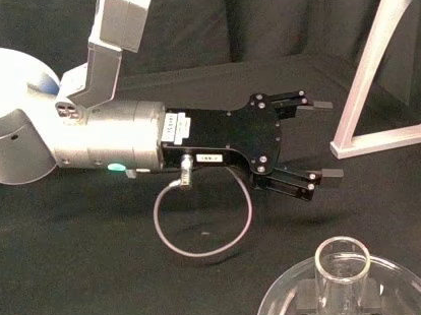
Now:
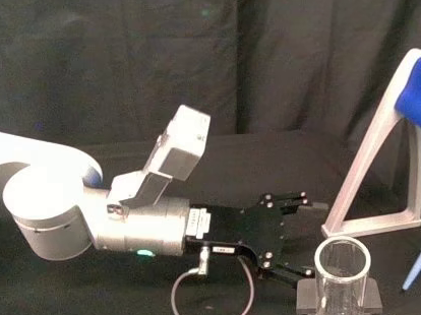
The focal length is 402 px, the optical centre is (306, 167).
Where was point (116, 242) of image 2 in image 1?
[78, 154]
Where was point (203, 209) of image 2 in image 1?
[182, 113]
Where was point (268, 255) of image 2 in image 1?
[263, 159]
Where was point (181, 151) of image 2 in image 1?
[119, 1]
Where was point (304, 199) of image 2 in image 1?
[303, 98]
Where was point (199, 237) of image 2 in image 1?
[178, 143]
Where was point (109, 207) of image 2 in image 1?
[59, 108]
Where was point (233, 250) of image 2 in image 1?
[221, 158]
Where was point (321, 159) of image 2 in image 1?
[327, 80]
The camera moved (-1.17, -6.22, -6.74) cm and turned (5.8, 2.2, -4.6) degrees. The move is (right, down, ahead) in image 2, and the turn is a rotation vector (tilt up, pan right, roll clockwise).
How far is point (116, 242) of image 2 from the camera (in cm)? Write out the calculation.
In image 1: (78, 154)
Lens distortion: small
Corrected for the turn = (78, 154) rotated by (-5.8, -2.2, 4.6) degrees = (57, 176)
Disparity in y = 176 - 242 = -66 px
Pixels from centre = 176 - 167 = 9 px
Depth = (focal length * move down - pixels from centre * move ahead) / disparity = (402 * (-6.22) - 9 * (-6.74)) / (-66) = (-2500.44 - (-60.66)) / (-66) = -2439.78 / (-66) = 37.0 cm
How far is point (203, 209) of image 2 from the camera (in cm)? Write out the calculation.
In image 1: (182, 113)
Lens distortion: small
Corrected for the turn = (182, 113) rotated by (-5.8, -2.2, 4.6) degrees = (169, 143)
Disparity in y = 143 - 209 = -66 px
Pixels from centre = 143 - 167 = -24 px
Depth = (focal length * move down - pixels from centre * move ahead) / disparity = (402 * (-6.22) - (-24) * (-6.74)) / (-66) = (-2500.44 - 161.76) / (-66) = -2662.2 / (-66) = 40.3 cm
